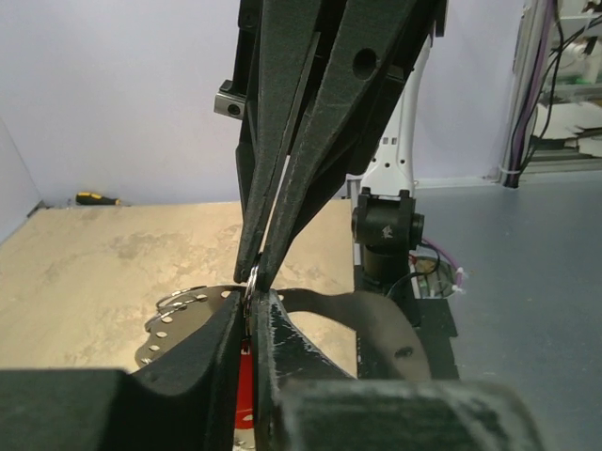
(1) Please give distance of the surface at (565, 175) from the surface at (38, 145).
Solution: 109.3 centimetres.
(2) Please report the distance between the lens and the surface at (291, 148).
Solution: 14.1 centimetres.
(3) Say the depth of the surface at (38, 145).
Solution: 86.1 centimetres.
